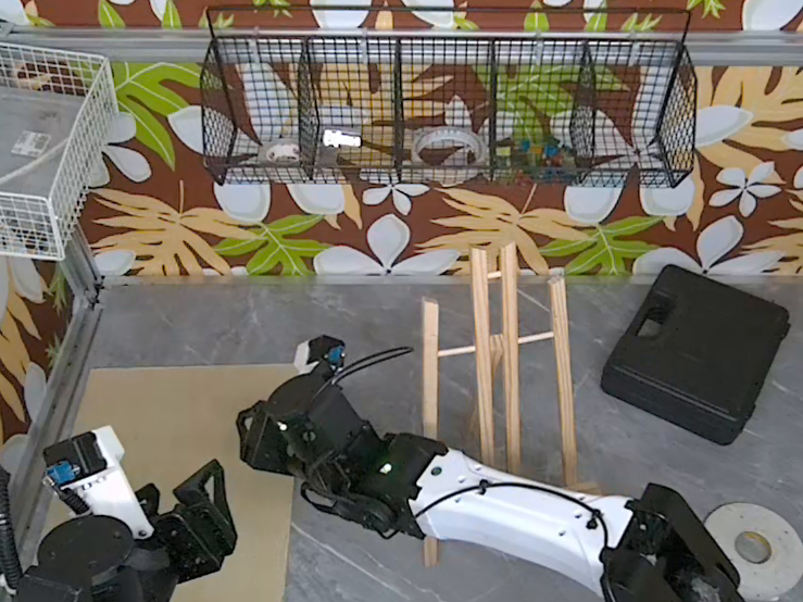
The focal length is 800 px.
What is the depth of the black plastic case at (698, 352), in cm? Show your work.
Edge pixels: (631, 318), (764, 385)
True size ≈ 20.0 cm
Size in the image = sqrt((764 - 631)^2 + (385 - 318)^2) = 149 px
Depth = focal length * true size / size in the image = 800 * 20.0 / 149 = 107.4 cm
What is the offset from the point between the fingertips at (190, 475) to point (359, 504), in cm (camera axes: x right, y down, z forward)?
15.1, 2.2, -2.1
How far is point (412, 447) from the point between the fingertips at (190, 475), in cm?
19.8
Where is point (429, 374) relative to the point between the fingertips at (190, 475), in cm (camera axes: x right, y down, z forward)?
21.1, -8.8, 9.8
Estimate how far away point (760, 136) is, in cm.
107.1
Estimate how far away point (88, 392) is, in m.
1.093
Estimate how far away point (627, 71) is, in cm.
95.2
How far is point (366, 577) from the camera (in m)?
0.932
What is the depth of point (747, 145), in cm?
108.8
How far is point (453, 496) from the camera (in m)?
0.633
